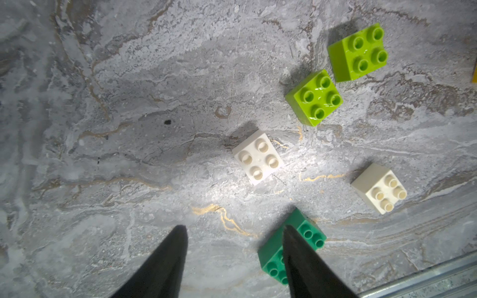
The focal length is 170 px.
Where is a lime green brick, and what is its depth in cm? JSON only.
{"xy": [313, 99], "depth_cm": 13.1}
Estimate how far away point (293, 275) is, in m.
0.083
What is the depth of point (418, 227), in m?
0.196
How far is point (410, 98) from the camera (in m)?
0.163
